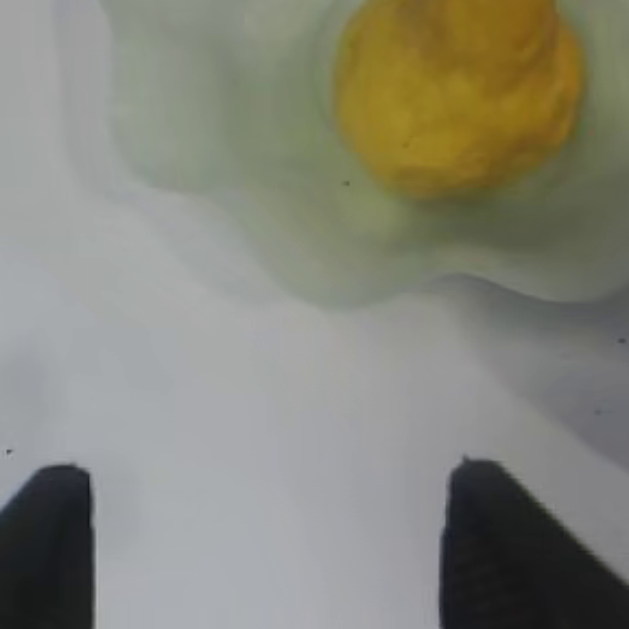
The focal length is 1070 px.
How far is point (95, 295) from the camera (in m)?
0.37
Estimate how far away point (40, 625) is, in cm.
9.5
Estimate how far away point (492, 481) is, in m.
0.11
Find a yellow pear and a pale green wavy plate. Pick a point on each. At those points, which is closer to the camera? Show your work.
Yellow pear: pixel (461, 64), depth ≈ 29.8 cm
Pale green wavy plate: pixel (204, 75), depth ≈ 36.4 cm
Compare the depths: 29.8 < 36.4
Answer: yellow pear
